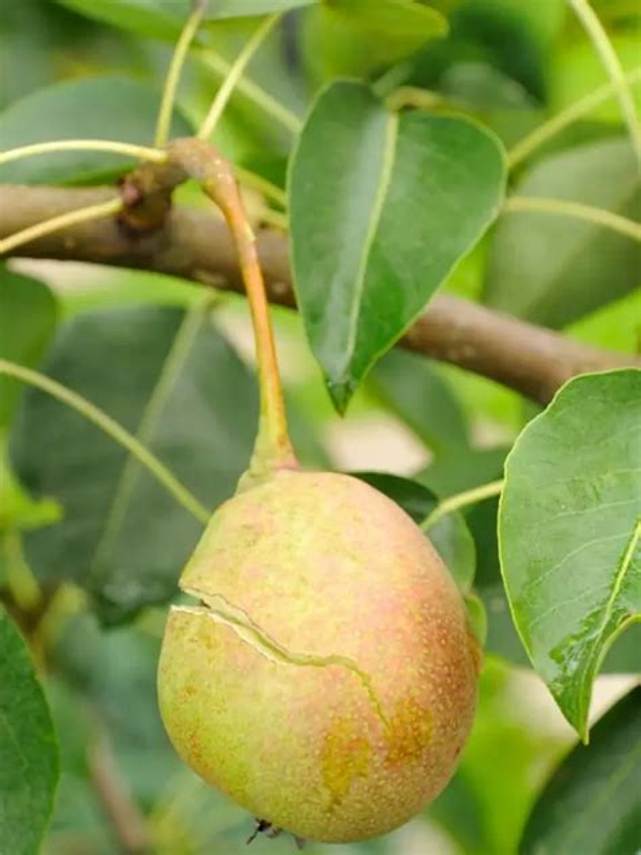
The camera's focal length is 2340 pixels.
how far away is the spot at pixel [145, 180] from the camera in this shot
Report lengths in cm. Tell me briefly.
Along the camera's viewing axis, the spot at pixel [145, 180] is 45.3 centimetres out.
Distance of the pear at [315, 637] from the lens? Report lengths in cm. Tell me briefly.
The range from the camera to the pear at [315, 637] is 37.0 centimetres.
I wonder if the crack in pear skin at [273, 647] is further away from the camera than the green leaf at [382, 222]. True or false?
false
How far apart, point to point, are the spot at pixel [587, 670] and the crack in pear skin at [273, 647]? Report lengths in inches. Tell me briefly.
Straight-line distance, the spot at pixel [587, 670] to the crack in pear skin at [273, 647]: 2.0 inches.
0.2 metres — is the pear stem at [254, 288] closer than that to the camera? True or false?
false
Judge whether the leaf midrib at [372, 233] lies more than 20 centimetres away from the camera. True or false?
true
